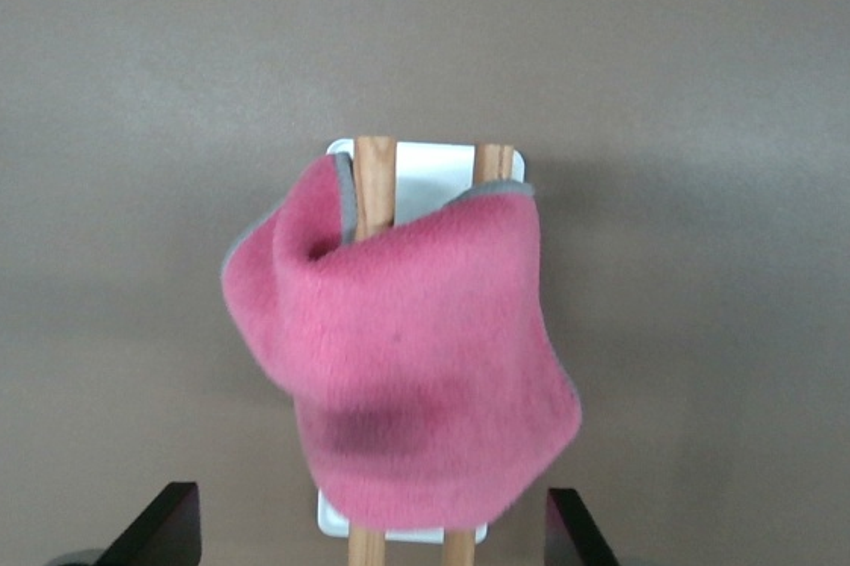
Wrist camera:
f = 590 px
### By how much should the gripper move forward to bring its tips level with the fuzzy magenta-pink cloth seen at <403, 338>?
0.035 meters more.

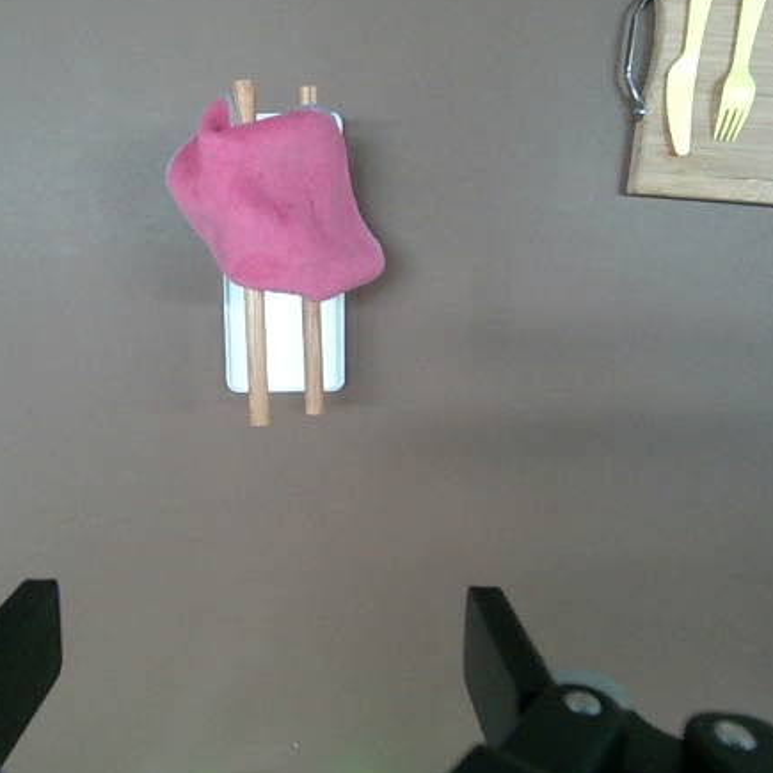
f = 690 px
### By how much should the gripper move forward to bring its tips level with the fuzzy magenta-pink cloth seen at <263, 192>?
0.318 meters more.

